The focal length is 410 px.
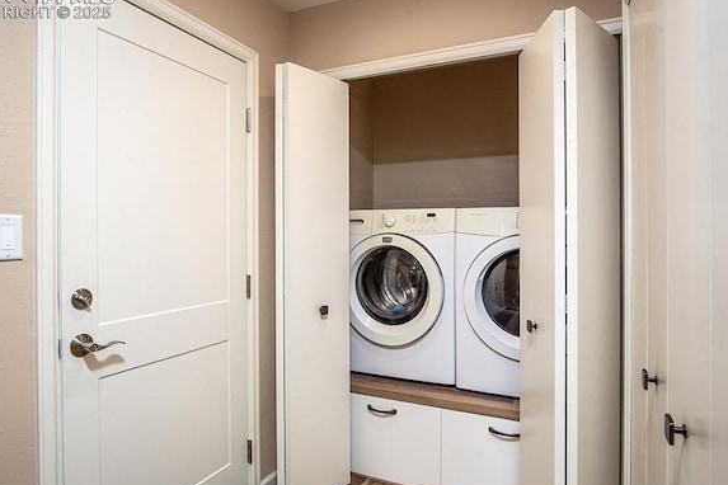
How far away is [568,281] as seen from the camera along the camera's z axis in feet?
4.39

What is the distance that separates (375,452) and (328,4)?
2.33 metres

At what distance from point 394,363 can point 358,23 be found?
1751 millimetres

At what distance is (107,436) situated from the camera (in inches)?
53.1

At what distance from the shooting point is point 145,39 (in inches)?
57.2

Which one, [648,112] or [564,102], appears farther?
[564,102]

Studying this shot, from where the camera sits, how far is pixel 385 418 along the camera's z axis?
2071 millimetres

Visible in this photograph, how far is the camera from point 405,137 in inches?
124

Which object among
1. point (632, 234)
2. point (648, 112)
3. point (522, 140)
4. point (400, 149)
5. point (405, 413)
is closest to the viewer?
point (648, 112)

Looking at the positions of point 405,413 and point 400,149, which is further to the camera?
point 400,149

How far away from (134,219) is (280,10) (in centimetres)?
139

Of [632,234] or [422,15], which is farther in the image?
[422,15]

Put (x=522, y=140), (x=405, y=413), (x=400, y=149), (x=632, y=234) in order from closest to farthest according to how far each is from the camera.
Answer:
1. (x=632, y=234)
2. (x=522, y=140)
3. (x=405, y=413)
4. (x=400, y=149)

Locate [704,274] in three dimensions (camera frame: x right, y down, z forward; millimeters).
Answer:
(576, 55, 696)

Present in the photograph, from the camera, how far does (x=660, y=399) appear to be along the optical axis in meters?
1.00

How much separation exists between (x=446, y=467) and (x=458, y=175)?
1.88 m

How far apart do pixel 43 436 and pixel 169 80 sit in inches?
48.9

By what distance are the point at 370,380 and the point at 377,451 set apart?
35 centimetres

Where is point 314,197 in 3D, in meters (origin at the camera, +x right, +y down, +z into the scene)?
(-0.23, -0.21, 1.91)

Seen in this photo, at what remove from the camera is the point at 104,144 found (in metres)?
1.34

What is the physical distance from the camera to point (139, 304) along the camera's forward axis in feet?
4.77

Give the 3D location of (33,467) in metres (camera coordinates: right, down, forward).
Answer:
(-0.94, 0.64, 1.15)

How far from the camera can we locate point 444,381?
2.02 metres
